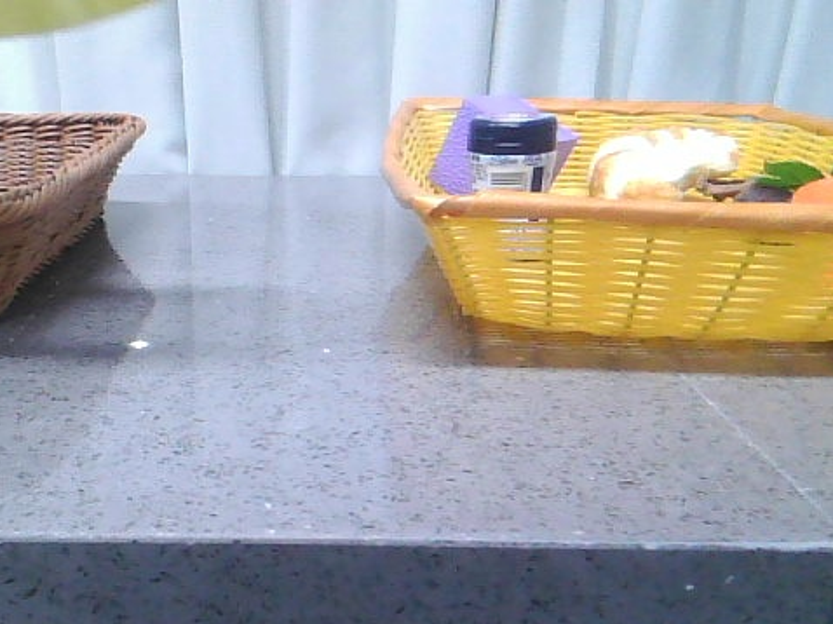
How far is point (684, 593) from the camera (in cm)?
25.4
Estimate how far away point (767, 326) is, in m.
0.361
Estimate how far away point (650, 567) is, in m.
0.251
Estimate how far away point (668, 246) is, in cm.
33.7
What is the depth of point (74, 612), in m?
0.261
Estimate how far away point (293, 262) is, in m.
0.877
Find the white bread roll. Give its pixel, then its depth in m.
(652, 164), 0.581 m
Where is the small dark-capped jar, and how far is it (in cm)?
(514, 154), 46.9 cm
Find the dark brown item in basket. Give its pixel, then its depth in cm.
(750, 192), 53.2 cm
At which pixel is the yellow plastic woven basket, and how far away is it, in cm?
(579, 262), 34.7 cm
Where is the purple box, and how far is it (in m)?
(452, 175), 0.579 m
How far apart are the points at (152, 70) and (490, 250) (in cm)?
56.4
